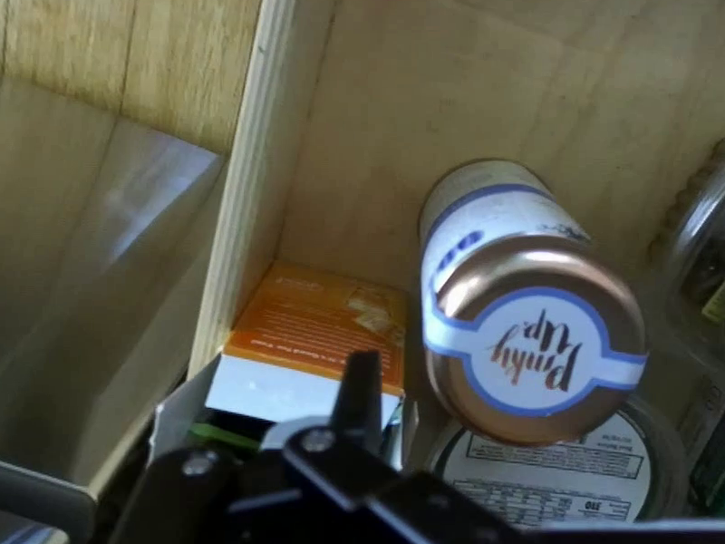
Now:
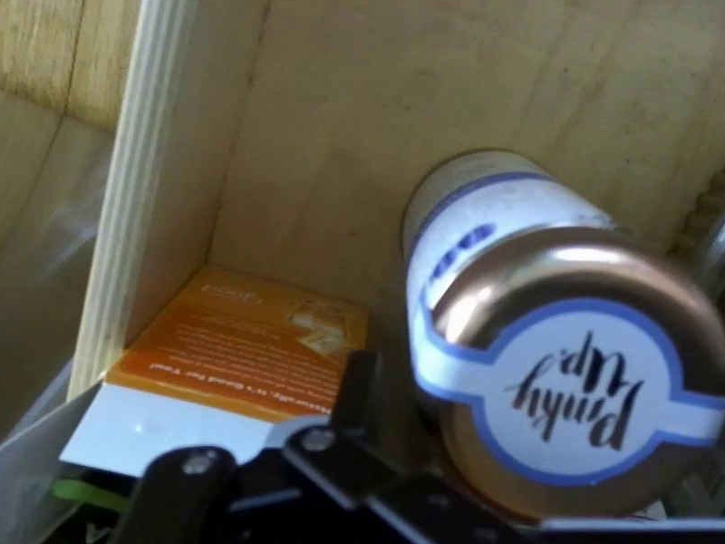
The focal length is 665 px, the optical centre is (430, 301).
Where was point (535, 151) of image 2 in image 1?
[538, 161]
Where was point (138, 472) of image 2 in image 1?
[260, 416]
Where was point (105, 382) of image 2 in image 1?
[223, 354]
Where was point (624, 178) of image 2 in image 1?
[615, 181]
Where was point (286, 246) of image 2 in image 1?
[339, 244]
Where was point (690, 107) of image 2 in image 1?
[668, 122]
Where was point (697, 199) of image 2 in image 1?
[676, 197]
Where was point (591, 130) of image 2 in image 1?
[586, 143]
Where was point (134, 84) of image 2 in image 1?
[240, 140]
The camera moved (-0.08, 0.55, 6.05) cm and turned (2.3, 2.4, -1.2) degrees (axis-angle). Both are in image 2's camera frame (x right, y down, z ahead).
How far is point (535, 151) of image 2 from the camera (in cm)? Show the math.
In image 1: (538, 161)
Lens distortion: small
With the camera's turn undone = (538, 161) rotated by (-2.3, -2.4, 1.2) degrees = (511, 191)
Shift in y = 191 - 151 = 40 px
Pixels from centre = 191 - 301 = -110 px
Depth = (focal length × move down - pixels from centre × move ahead) / shift = (665 × 0.55 - (-110) × 6.05) / 40 = (365.75 - (-665.5)) / 40 = 1031.25 / 40 = 25.8 cm
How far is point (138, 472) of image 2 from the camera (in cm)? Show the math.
In image 1: (260, 416)
Lens distortion: small
With the camera's turn undone = (260, 416) rotated by (-2.3, -2.4, 1.2) degrees = (226, 441)
Shift in x = 226 - 138 = 88 px
Pixels from centre = 226 - 430 = -204 px
Depth = (focal length × move right - pixels from centre × move ahead) / shift = (665 × (-0.08) - (-204) × 6.05) / 88 = (-53.2 - (-1234.2)) / 88 = 1181 / 88 = 13.4 cm
